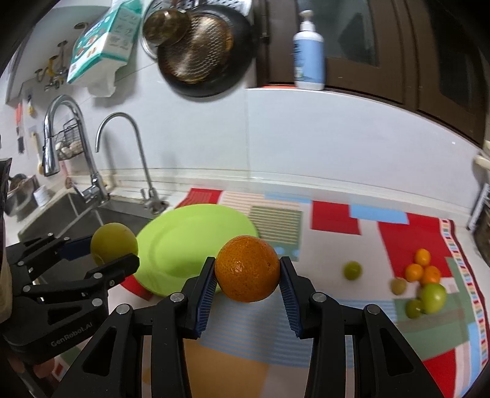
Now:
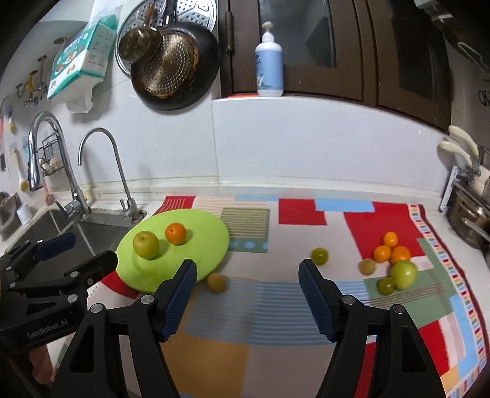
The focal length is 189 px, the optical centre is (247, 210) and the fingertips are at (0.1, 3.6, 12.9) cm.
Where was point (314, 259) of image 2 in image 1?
[346, 272]
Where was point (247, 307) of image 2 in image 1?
[271, 321]
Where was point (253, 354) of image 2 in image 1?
[272, 374]
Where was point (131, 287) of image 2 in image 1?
[144, 287]
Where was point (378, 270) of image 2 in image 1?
[408, 291]
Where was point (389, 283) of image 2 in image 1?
[418, 307]
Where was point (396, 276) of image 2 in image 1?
[425, 299]
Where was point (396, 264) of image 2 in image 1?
[426, 285]
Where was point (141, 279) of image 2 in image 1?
[157, 279]
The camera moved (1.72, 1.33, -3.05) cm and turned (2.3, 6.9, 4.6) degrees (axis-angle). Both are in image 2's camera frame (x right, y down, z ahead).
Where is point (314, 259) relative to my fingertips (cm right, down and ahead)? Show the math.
In image 1: (346, 272)
Lens distortion: too large to triangulate
Depth by eye ≈ 28.1 cm
Right of the camera ≈ 10.7 cm
Down from the camera ≈ 7.7 cm
Offset = (right, down, depth) − fingertips = (10.7, 7.7, 28.1) − (0.1, 3.6, 12.9) = (10.6, 4.1, 15.2) cm
Would closing now pinch that exact spot? no
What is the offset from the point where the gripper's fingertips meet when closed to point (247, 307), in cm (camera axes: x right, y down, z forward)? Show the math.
In image 1: (271, 321)
Lens distortion: too large to triangulate
Depth by eye ≈ 22.9 cm
Right of the camera ≈ 0.0 cm
Down from the camera ≈ 12.9 cm
Offset = (right, down, depth) − fingertips = (0.0, 12.9, 22.9) − (0.1, 3.6, 12.9) = (-0.1, 9.3, 10.0) cm
Would closing now pinch that exact spot? no
